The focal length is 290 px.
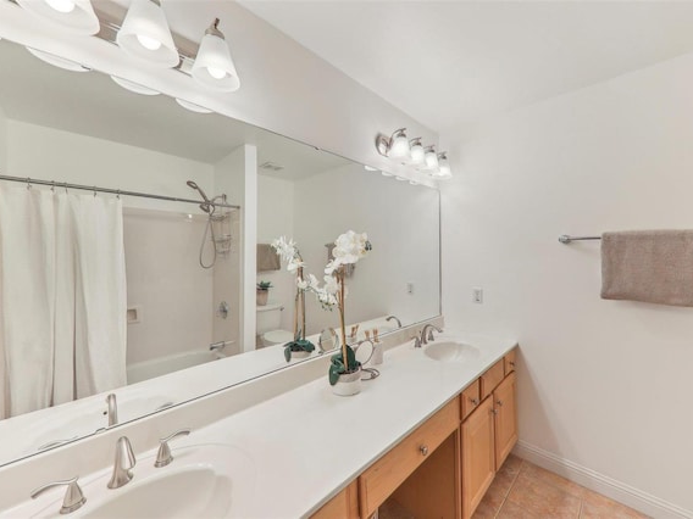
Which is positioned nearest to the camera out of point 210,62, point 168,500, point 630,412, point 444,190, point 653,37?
point 168,500

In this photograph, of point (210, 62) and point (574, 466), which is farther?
point (574, 466)

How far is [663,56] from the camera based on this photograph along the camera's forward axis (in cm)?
152

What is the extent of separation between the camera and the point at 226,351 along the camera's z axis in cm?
115

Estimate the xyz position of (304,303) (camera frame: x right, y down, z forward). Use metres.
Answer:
(-0.21, 0.22, 1.44)

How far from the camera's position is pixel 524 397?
2.01 meters

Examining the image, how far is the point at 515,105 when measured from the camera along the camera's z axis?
2.01 metres

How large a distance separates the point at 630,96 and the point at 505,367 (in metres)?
1.70

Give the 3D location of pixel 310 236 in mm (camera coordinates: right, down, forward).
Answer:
(-185, -114, 1481)

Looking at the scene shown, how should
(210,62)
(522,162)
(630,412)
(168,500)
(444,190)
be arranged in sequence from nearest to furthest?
1. (168,500)
2. (210,62)
3. (630,412)
4. (522,162)
5. (444,190)

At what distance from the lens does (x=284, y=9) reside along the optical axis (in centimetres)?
123

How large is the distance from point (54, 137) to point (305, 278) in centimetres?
98

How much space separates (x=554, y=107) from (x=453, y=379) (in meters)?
1.82

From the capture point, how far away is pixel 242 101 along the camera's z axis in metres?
1.20

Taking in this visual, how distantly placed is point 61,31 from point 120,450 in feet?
3.81

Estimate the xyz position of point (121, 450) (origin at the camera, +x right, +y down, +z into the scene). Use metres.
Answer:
(-0.59, 0.50, 0.76)

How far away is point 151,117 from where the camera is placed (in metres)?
0.99

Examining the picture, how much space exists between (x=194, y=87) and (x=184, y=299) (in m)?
0.78

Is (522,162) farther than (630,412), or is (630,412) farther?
(522,162)

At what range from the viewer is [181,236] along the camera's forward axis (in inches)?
41.1

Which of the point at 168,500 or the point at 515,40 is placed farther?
the point at 515,40

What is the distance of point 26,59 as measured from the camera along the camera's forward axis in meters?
0.78

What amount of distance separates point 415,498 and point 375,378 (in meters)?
0.70
